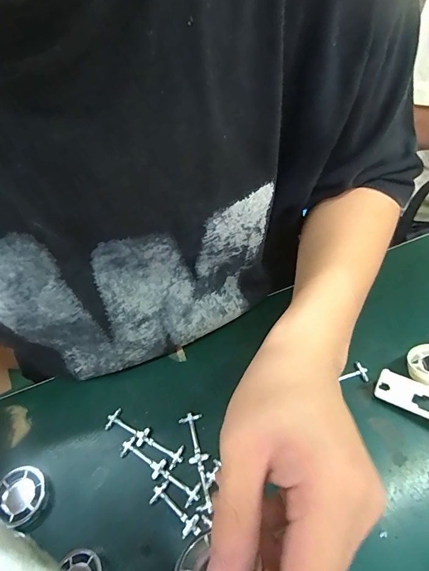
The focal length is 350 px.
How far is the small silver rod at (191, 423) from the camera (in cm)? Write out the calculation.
Opposite edges: (189, 412), (198, 463)
Physical size ~ 4.2 cm
Apparent size = sqrt((198 - 189)**2 + (463 - 412)**2) = 52 px
Distance from the camera = focal length * physical size / apparent size = 350 * 4.2 / 52 = 28.3 cm
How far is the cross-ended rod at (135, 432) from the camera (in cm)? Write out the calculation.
Opposite edges: (107, 416), (148, 437)
Physical size ~ 3.9 cm
Apparent size = sqrt((148 - 107)**2 + (437 - 416)**2) = 46 px
Distance from the camera = focal length * physical size / apparent size = 350 * 3.9 / 46 = 29.7 cm
